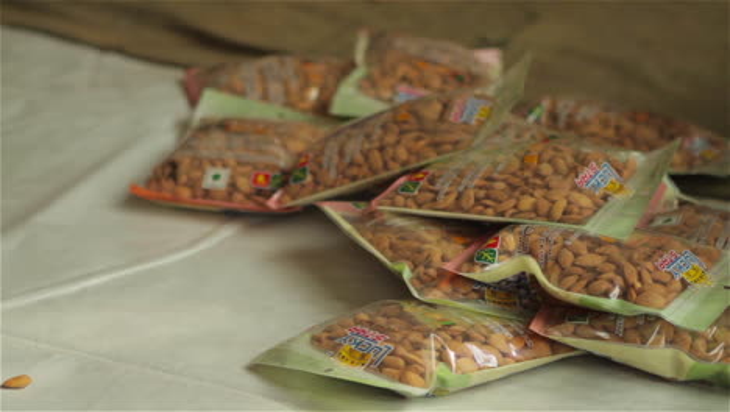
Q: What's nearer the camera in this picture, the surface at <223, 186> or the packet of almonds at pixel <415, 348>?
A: packet of almonds at pixel <415, 348>
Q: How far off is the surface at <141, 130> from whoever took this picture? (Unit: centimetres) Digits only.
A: 141.7
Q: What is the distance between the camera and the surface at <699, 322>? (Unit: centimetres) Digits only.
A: 97.0
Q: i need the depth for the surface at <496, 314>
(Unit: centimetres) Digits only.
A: 103.7
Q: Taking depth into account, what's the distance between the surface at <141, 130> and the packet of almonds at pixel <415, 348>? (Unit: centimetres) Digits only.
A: 54.9
